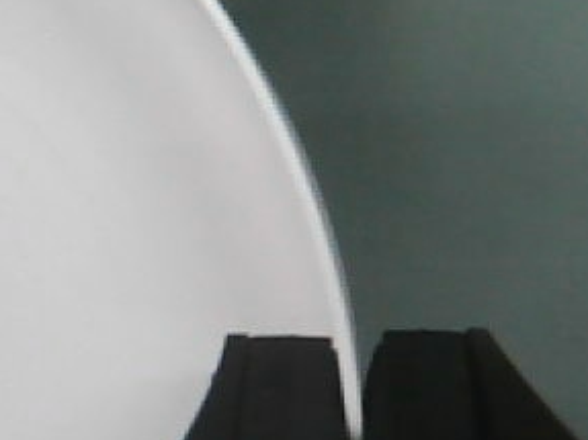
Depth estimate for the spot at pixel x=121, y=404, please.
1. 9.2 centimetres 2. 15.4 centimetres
2. 15.4 centimetres

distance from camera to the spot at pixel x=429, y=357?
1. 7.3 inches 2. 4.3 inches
2. 4.3 inches

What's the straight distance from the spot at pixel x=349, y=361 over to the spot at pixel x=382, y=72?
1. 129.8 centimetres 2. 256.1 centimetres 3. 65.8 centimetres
1. 129.8 centimetres

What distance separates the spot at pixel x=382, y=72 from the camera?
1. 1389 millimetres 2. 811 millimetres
1. 1389 millimetres

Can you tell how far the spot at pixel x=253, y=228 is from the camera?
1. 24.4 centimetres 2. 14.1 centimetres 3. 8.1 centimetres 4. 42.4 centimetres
2. 14.1 centimetres

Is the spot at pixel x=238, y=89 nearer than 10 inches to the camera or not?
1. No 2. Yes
2. Yes

